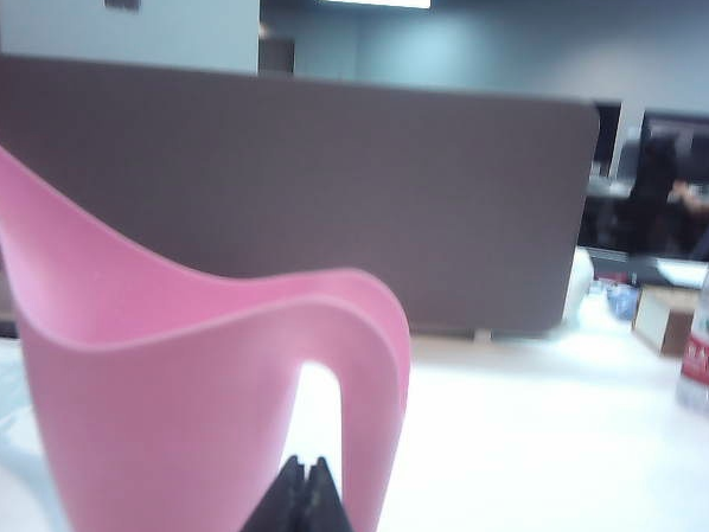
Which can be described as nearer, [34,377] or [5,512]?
[34,377]

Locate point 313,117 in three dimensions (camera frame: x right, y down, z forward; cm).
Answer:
(-5.2, -18.9, 68.9)

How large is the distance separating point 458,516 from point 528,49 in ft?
15.78

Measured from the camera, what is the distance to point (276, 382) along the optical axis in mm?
264

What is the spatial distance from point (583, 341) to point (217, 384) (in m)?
0.71

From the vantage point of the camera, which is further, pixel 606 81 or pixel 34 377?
pixel 606 81

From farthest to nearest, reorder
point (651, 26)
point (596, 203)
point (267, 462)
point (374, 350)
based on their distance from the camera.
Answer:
point (651, 26)
point (596, 203)
point (267, 462)
point (374, 350)

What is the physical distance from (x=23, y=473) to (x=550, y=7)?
4.99 m

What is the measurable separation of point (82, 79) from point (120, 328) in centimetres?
50.9

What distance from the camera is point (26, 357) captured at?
251mm

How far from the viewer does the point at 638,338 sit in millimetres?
857

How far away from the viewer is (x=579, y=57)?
4369 millimetres

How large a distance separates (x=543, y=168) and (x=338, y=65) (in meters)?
4.86

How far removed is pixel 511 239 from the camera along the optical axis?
2.380 feet

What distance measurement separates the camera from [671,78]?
4038 millimetres

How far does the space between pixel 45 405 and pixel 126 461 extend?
0.05 meters

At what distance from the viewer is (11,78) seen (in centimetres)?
68.9

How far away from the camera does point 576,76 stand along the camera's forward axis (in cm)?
438.4

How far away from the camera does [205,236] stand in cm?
74.3

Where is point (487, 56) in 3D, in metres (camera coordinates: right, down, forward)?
(1.161, -1.826, 4.714)

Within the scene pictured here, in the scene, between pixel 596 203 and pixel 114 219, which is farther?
pixel 596 203

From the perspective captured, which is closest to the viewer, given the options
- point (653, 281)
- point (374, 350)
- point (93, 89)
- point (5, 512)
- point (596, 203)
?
point (374, 350)

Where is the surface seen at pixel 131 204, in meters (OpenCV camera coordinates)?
(-0.302, -0.083, 0.734)
